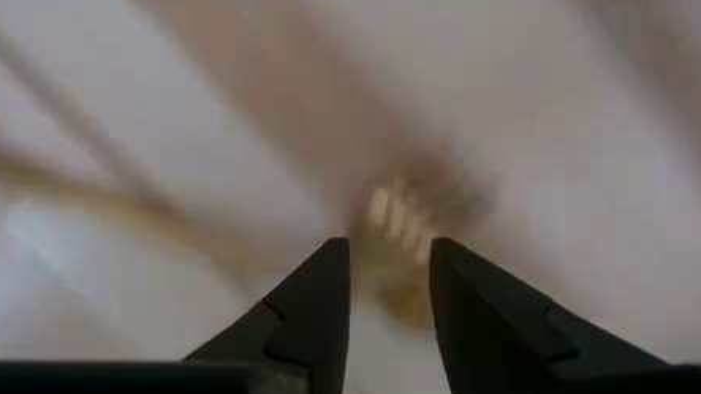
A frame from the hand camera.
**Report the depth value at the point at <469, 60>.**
It's about 13.8 cm away.

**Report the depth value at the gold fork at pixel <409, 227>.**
I'd say 15.8 cm.

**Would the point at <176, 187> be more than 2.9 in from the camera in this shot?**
yes

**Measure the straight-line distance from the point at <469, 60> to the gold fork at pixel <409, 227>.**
About 5.2 cm apart.

